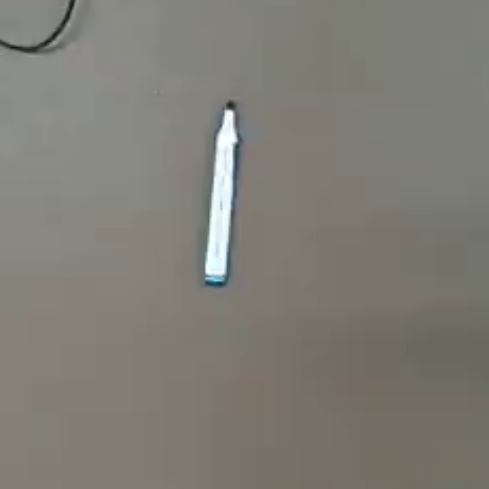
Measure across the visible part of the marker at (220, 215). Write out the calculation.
Real size ≈ 13.7 cm
Endpoints: (215, 287), (230, 103)
Size in pixels = sqrt((230 - 215)^2 + (287 - 103)^2) = 185 px
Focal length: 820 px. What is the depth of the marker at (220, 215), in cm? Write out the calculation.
Depth = focal length * real size / size in pixels = 820 * 13.7 / 185 = 60.7 cm
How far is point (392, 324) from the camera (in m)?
0.618
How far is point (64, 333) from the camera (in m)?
0.642
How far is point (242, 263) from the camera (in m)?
0.623
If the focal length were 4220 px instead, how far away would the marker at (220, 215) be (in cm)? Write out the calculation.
Depth = focal length * real size / size in pixels = 4220 * 13.7 / 185 = 312.5 cm
